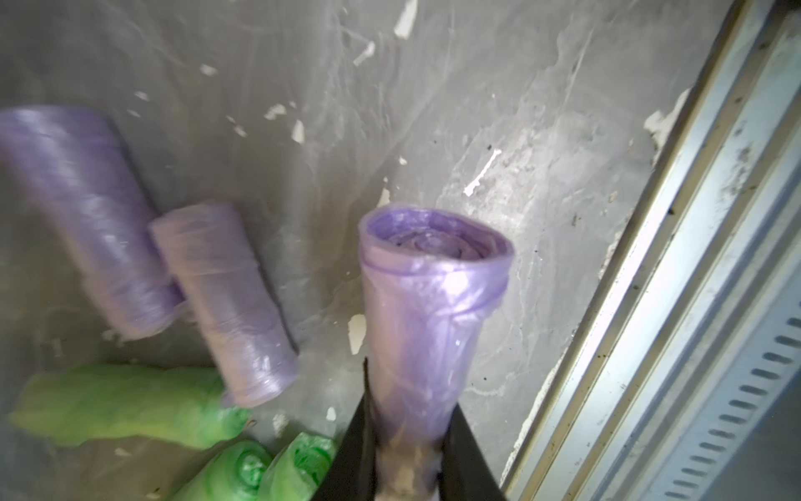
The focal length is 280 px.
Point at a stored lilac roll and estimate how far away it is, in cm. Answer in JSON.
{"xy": [201, 241], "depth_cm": 12.4}
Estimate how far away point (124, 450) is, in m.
0.204
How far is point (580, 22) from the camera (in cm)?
12.6
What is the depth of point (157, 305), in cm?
13.8
